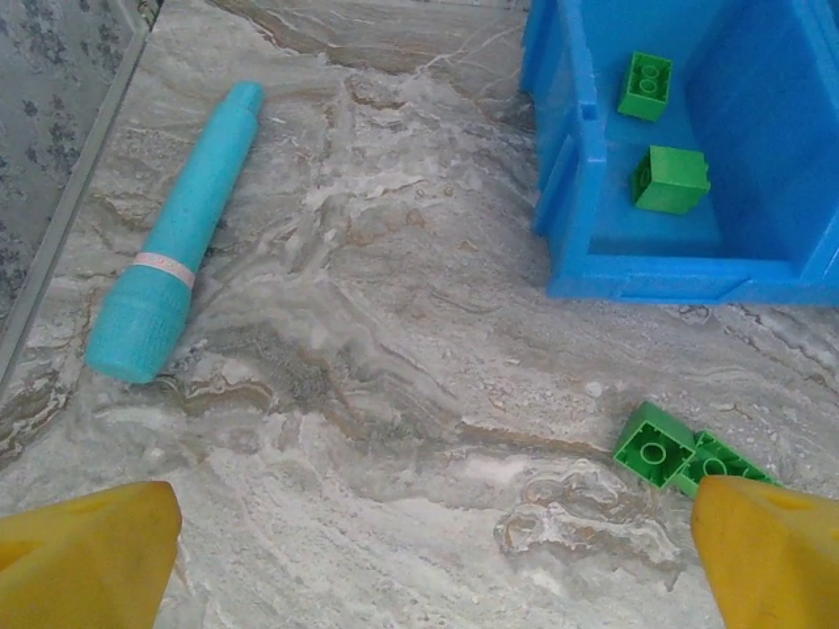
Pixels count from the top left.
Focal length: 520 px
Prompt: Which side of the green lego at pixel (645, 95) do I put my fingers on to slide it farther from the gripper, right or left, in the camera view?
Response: left

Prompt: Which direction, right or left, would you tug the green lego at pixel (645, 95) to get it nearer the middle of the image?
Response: left

